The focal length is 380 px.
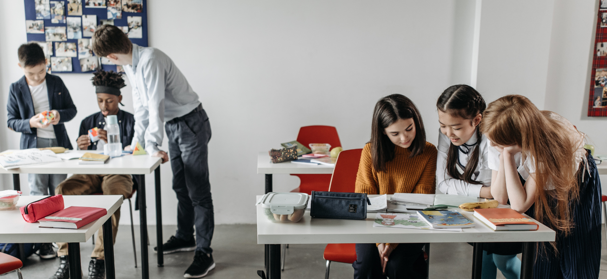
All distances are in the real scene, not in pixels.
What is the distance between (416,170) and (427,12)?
6.70 feet

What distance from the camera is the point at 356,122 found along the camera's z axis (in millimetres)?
3445

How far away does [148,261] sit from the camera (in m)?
2.55

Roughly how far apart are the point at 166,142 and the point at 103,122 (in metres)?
0.62

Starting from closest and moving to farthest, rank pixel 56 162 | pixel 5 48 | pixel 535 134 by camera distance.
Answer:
1. pixel 535 134
2. pixel 56 162
3. pixel 5 48

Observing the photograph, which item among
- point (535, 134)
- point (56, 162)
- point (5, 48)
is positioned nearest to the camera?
point (535, 134)

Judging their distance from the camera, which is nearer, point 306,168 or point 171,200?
point 306,168

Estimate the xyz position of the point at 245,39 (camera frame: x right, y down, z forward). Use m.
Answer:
(-0.50, -0.86, 3.27)

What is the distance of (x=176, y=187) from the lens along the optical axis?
270 cm

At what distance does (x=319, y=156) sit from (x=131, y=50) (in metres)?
1.39

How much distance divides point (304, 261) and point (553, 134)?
5.92ft

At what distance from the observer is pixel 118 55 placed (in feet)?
7.77

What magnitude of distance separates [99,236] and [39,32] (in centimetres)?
196

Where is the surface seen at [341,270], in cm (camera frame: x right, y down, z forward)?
(25, 87, 252)

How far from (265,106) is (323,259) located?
4.63 feet

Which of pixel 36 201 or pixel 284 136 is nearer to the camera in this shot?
pixel 36 201

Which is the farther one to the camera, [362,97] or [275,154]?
[362,97]

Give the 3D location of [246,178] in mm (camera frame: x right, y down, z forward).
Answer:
(-516, 353, 3451)

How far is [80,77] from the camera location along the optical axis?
3219mm

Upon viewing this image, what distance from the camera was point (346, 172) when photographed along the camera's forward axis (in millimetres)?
2021

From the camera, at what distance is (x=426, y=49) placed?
336 centimetres

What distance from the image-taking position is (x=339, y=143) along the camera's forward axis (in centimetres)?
307

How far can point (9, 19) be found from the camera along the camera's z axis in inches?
123
